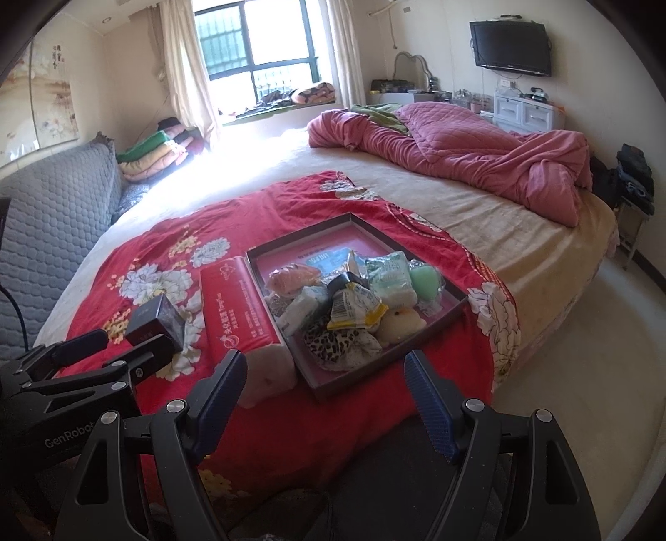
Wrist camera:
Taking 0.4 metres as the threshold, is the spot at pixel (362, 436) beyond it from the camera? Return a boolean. False
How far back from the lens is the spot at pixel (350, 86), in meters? 2.344 metres
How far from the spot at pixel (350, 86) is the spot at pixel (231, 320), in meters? 3.170 metres
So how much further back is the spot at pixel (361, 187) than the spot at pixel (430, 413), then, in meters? 0.596 metres
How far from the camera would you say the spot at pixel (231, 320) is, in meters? 0.253 metres
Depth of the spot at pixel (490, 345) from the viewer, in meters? 0.281 metres
